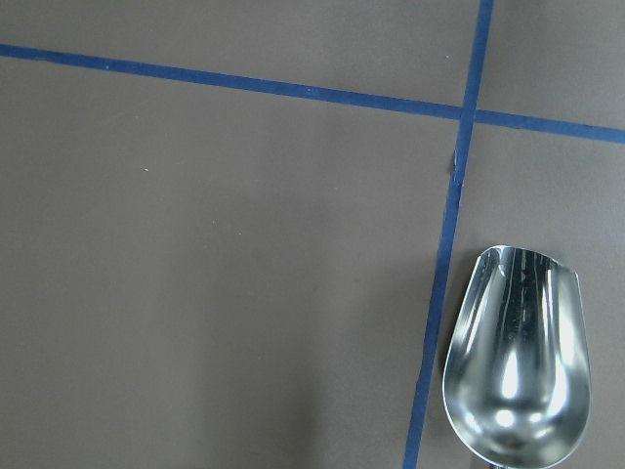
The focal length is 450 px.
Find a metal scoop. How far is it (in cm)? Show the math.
Location: (518, 370)
Opposite edges: (448, 352), (588, 363)
Span in the image = √((588 - 448)² + (363 - 352)²) = 140 px
Actual span ≈ 9.7 cm
Distance = focal length · actual span / span in the image = 450 · 9.7 / 140 = 31.2 cm
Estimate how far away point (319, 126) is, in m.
0.349
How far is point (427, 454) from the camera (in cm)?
34.2
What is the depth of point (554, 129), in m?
0.337
